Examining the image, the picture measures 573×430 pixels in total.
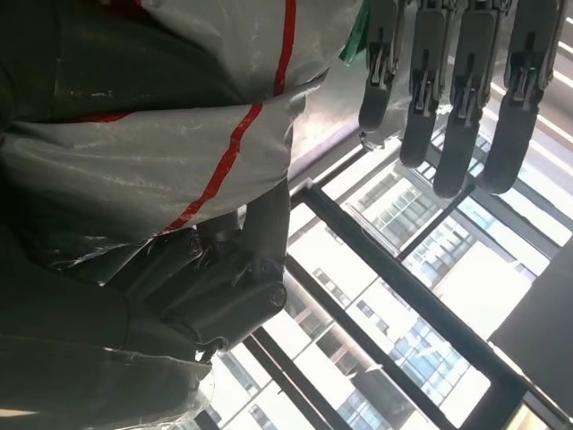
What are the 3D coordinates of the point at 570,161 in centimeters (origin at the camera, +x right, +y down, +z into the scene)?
(173.9, -32.7, 252.5)

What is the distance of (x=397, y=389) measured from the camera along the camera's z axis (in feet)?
7.198

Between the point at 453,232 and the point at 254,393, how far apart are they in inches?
66.58

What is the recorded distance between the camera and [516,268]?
8.735 ft

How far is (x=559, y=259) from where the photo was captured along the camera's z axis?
2.565 m

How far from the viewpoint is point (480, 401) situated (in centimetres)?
220.6

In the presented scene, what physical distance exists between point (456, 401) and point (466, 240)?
1039mm

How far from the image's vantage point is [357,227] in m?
2.518

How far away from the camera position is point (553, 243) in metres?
2.664

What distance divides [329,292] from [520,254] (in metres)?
1.340

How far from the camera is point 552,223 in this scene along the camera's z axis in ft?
9.059

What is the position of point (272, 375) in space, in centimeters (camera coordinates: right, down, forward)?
(-8.1, 89.4, 212.8)

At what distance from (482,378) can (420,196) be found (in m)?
1.198

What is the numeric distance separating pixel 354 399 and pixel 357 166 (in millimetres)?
1541

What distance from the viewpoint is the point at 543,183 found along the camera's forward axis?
2819 millimetres

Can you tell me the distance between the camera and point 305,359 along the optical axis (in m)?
2.217

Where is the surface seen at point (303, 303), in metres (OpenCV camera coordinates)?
(0.095, 0.538, 2.362)

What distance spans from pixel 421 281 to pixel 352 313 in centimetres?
45.9
